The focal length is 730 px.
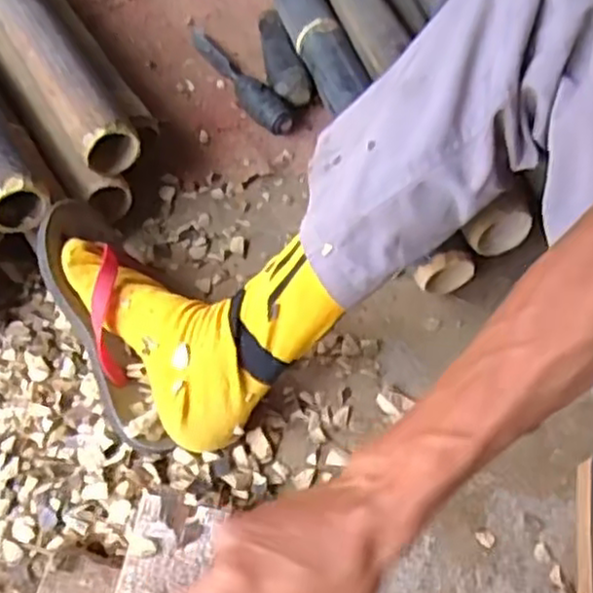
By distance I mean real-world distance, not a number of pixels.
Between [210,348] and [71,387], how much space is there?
0.479ft

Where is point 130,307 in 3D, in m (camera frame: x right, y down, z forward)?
(-0.135, 0.009, 0.594)

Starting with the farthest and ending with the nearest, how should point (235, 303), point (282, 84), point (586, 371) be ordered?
point (282, 84), point (235, 303), point (586, 371)

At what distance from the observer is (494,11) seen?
17.49 inches

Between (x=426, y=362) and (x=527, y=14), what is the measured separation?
0.328 metres

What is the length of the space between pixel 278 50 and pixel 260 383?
0.454 meters

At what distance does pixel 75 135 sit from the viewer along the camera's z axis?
659mm

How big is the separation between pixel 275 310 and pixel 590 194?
0.228 meters

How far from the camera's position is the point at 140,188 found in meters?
0.732

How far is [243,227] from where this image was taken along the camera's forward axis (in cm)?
74.8

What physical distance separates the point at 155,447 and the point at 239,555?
253 millimetres

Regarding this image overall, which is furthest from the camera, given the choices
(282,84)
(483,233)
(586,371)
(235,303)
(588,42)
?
(282,84)

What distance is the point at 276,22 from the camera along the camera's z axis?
90.8 centimetres

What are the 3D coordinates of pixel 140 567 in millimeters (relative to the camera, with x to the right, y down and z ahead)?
(-103, 179, 484)

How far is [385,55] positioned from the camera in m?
0.782

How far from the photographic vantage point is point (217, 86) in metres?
0.853

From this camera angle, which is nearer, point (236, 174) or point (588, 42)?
point (588, 42)

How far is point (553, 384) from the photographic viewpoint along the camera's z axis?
35.4 centimetres

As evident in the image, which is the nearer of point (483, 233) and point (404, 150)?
point (404, 150)

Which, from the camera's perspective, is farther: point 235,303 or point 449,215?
point 235,303

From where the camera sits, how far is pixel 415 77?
1.610ft

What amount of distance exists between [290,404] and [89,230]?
24.0cm

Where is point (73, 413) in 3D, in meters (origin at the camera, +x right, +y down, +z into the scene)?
(-0.187, 0.098, 0.610)
